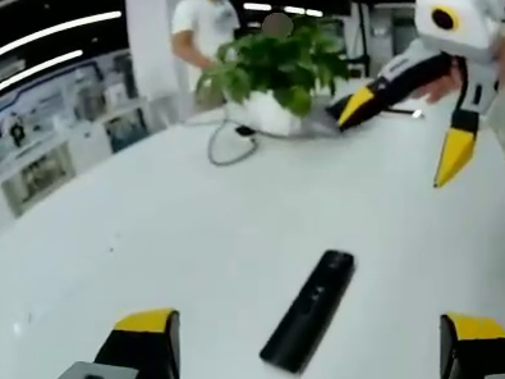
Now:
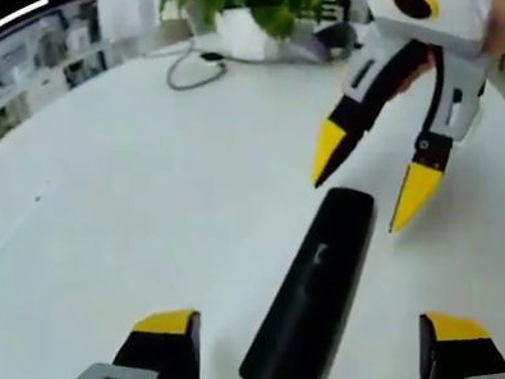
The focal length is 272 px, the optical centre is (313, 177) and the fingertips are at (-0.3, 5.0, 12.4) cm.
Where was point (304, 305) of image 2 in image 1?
[304, 321]
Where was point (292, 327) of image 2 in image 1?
[290, 330]
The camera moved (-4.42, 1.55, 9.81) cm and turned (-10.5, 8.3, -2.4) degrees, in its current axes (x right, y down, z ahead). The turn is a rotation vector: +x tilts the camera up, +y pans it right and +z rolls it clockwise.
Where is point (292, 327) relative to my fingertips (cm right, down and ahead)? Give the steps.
Same point in image 1: (290, 330)
Lens distortion: too large to triangulate
Depth: about 13.4 cm
Right of the camera: about -1.2 cm
Down from the camera: about 8.3 cm
From the fingertips = (right, down, depth) - fingertips = (-1.2, 8.3, 13.4) - (-0.3, 5.0, 12.4) = (-0.9, 3.3, 1.0) cm
Would closing now pinch that exact spot? no
